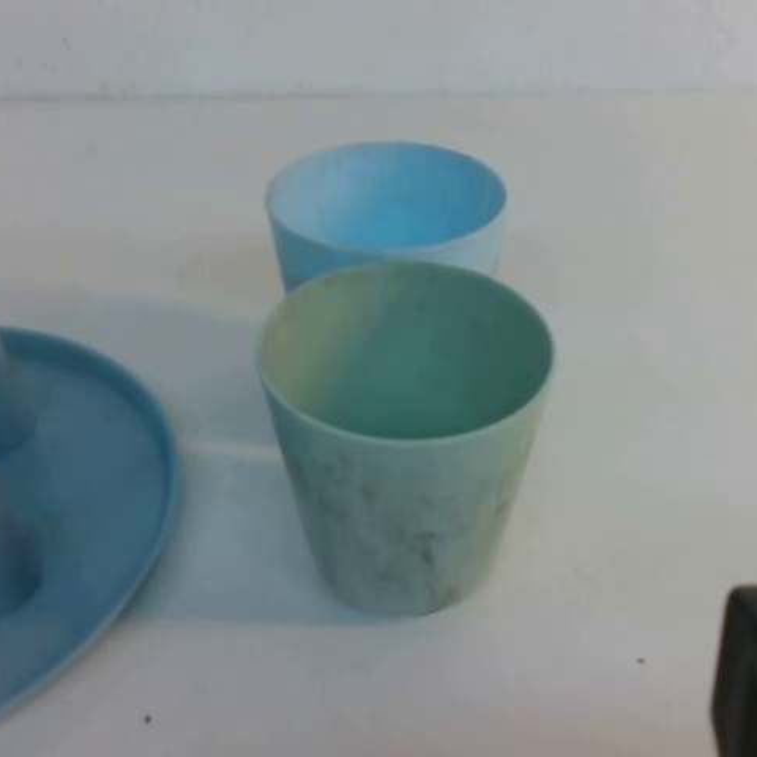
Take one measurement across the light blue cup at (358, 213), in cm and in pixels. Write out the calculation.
Real size ≈ 8.3 cm
Endpoints: (269, 221), (507, 201)
Apparent size = √((507 - 269)² + (221 - 201)²) = 239 px
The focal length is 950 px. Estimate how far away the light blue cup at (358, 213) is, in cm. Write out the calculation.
Depth = focal length × real size / apparent size = 950 × 8.3 / 239 = 33.0 cm
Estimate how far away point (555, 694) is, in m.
0.27
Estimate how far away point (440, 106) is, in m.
0.56
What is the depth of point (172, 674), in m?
0.27
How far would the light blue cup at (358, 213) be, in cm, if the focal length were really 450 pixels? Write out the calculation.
Depth = focal length × real size / apparent size = 450 × 8.3 / 239 = 15.6 cm
